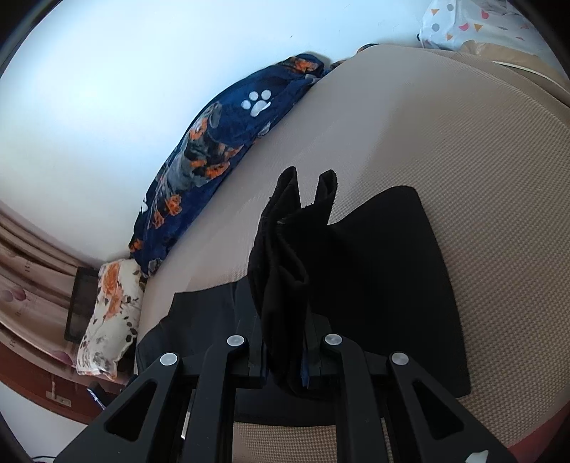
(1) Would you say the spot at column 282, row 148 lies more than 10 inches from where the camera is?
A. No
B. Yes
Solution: B. Yes
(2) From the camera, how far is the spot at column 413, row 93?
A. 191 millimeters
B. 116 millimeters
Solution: A. 191 millimeters
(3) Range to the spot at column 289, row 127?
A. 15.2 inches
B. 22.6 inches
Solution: A. 15.2 inches
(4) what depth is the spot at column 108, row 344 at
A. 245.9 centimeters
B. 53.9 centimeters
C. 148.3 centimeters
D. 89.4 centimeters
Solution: B. 53.9 centimeters
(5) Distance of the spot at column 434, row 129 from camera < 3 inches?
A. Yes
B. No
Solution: B. No
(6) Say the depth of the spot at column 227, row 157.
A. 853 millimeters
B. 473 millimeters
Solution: B. 473 millimeters
